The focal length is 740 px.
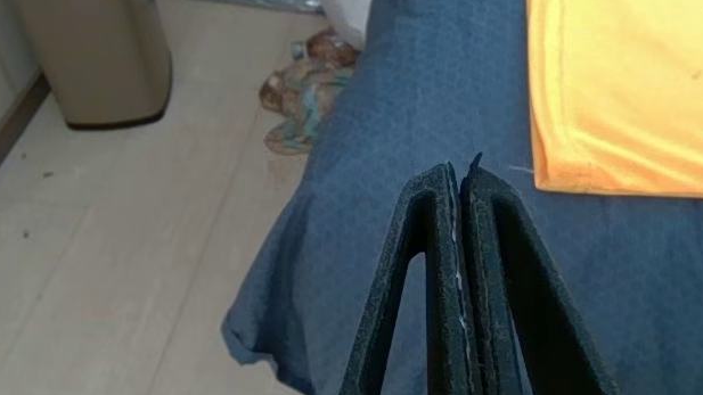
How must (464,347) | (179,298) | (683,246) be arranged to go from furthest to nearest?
1. (179,298)
2. (683,246)
3. (464,347)

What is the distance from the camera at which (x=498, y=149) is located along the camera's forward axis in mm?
367

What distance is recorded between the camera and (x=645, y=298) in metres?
0.349

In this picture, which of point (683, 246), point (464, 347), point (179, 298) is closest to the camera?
point (464, 347)

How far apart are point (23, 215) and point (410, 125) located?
0.867 m

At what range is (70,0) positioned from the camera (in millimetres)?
1043

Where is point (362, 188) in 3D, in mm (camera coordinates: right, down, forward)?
(5, -5, 380)

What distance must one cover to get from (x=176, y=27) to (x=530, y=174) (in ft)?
3.527

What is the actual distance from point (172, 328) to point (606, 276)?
71.9cm

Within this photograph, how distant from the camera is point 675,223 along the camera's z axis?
0.343 meters

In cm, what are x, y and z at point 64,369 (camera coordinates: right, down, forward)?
(-35.9, 21.6, 93.7)

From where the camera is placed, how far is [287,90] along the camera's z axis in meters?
1.210

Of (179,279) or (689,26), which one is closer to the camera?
(689,26)

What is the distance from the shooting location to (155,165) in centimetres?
112.7

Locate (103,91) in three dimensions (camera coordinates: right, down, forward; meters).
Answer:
(-0.384, -0.163, 1.167)

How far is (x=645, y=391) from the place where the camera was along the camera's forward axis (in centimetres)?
37.3

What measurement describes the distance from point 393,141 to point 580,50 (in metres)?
0.110

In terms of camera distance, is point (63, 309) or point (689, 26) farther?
point (63, 309)

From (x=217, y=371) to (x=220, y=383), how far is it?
0.018 meters

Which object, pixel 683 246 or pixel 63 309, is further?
pixel 63 309

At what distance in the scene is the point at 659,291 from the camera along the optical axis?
346 millimetres

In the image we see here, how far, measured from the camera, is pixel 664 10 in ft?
1.292

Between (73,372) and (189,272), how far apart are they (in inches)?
7.46
